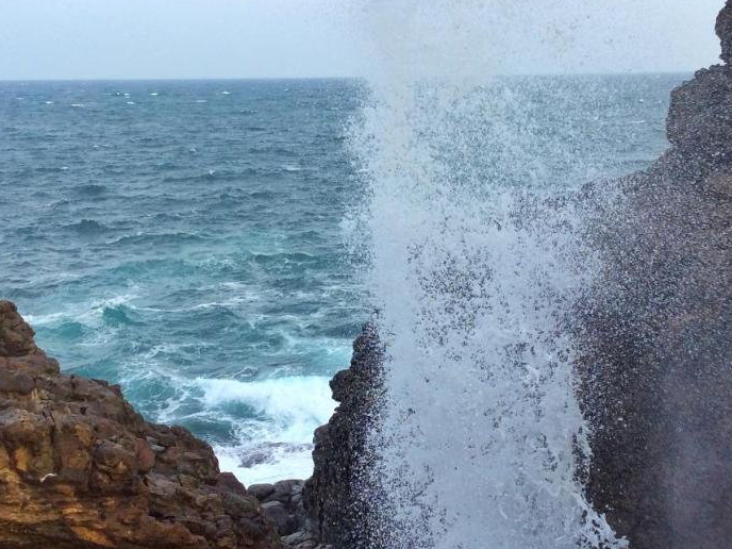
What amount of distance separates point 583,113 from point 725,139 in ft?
158

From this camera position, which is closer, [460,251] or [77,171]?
[460,251]

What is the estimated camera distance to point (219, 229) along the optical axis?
40.6 metres

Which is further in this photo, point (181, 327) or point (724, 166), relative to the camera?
point (181, 327)

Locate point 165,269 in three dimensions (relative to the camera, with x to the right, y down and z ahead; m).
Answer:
(-8.04, -0.20, 33.50)

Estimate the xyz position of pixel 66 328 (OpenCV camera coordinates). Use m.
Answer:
(-9.38, 1.68, 26.31)

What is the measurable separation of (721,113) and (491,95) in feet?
32.1

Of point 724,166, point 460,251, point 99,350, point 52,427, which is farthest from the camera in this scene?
point 99,350

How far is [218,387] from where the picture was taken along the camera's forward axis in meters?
22.9

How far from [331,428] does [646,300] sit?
22.5 ft

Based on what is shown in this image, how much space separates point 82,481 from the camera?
29.2 feet

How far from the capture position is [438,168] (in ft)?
72.5

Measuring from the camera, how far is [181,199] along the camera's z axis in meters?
47.9

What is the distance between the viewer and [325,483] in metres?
16.2

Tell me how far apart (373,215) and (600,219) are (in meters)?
7.62

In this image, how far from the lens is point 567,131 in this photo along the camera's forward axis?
44.3m

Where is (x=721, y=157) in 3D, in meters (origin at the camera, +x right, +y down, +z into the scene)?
(6.41, -2.10, 14.47)

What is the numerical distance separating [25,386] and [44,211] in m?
37.1

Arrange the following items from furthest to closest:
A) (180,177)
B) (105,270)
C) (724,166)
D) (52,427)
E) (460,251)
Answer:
(180,177) → (105,270) → (460,251) → (724,166) → (52,427)

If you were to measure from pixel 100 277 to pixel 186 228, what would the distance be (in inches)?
356

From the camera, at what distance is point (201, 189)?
168ft

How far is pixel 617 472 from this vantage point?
1363 centimetres

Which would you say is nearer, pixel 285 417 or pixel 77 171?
pixel 285 417
